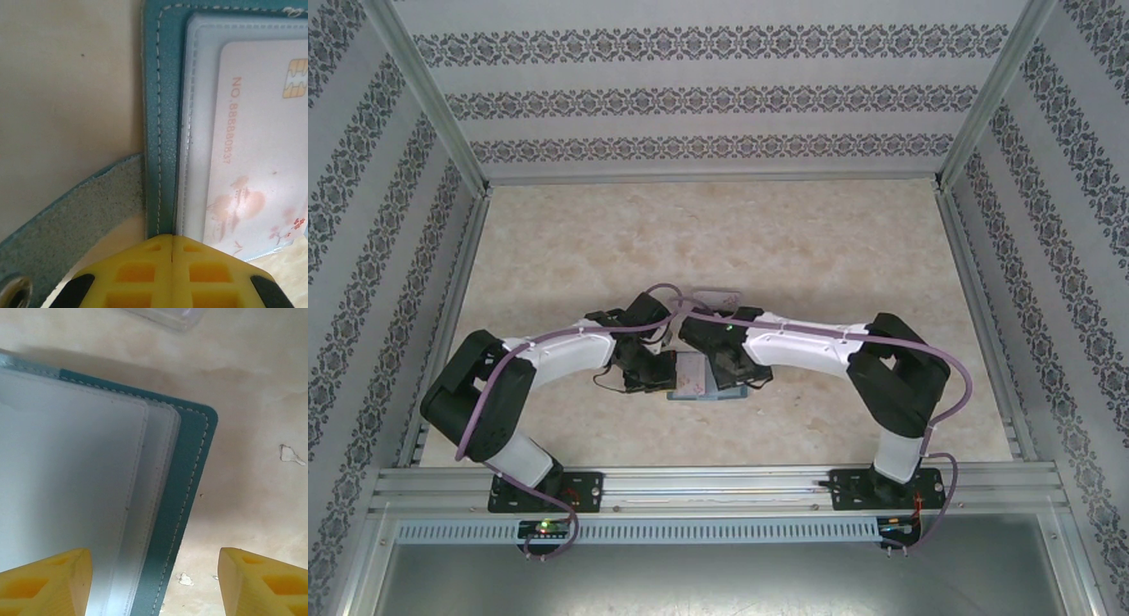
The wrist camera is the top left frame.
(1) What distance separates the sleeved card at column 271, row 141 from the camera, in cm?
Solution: Approx. 8.0 cm
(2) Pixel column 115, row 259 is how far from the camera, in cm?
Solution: Approx. 7.4 cm
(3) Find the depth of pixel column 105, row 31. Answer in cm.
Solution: Approx. 5.9 cm
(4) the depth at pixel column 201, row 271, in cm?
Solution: Approx. 7.2 cm
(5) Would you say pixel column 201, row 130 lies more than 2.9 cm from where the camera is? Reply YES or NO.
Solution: YES
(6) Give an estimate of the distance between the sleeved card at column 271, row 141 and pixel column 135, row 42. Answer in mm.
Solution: Approx. 52 mm
